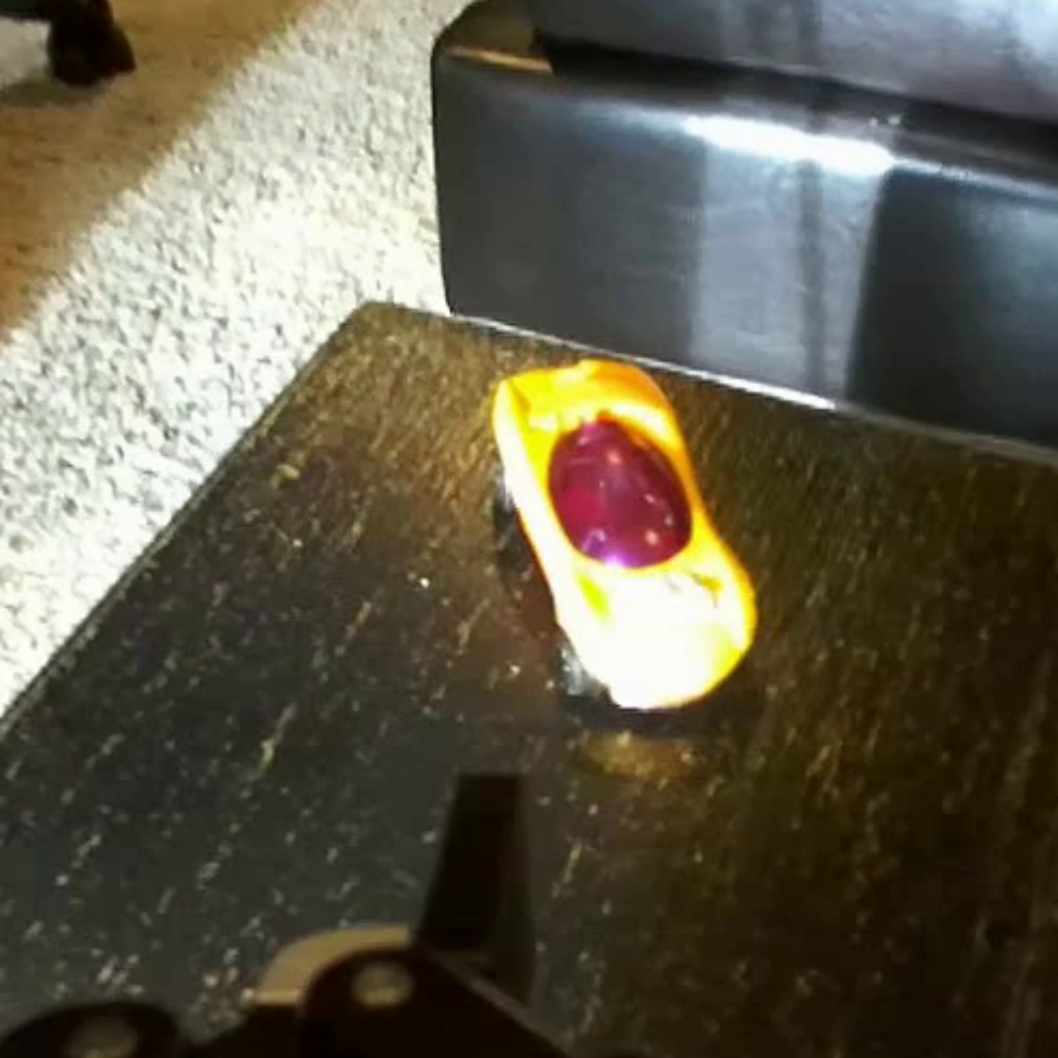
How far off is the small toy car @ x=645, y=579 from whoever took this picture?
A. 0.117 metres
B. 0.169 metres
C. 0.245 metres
C
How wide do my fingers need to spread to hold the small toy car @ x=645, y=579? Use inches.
1.1 inches.
